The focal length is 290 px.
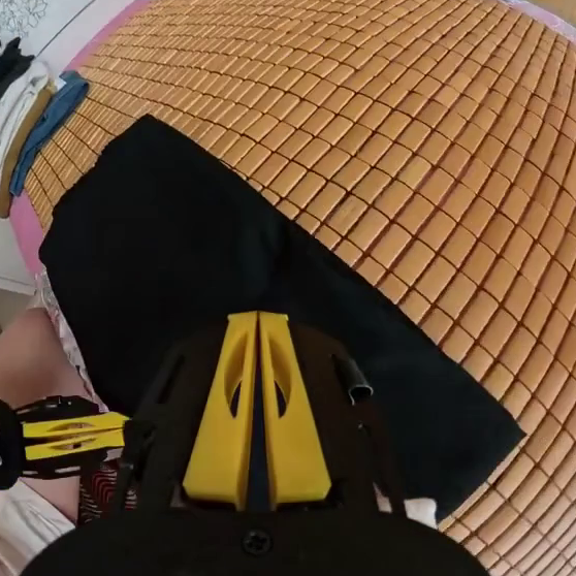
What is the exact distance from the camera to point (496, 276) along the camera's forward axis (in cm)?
22.3

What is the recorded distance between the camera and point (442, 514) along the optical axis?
0.598ft

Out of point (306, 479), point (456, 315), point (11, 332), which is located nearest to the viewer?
point (306, 479)

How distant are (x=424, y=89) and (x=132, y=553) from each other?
41.4cm

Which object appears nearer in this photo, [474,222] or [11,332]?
[474,222]

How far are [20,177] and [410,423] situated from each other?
826 mm

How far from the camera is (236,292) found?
0.256 m

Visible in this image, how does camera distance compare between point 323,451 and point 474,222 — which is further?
point 474,222

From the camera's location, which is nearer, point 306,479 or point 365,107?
point 306,479

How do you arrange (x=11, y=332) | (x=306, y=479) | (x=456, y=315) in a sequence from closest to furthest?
(x=306, y=479)
(x=456, y=315)
(x=11, y=332)

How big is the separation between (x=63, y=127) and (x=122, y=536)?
0.745m

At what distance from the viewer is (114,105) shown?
41.2cm

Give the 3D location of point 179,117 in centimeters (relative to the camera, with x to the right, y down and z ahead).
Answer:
(-14.7, -24.4, 35.2)

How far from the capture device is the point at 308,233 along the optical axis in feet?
0.863

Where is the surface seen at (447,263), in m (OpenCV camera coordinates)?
(0.140, -0.023, 0.235)

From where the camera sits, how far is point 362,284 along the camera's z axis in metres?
0.234

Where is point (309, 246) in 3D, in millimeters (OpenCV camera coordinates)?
(19, -37, 253)

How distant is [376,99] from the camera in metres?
0.284

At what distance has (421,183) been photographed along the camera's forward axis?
25.6 cm

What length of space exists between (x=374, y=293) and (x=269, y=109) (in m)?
0.247

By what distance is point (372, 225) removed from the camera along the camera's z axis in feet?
0.843

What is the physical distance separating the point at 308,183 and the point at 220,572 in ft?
0.954

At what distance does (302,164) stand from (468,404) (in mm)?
267
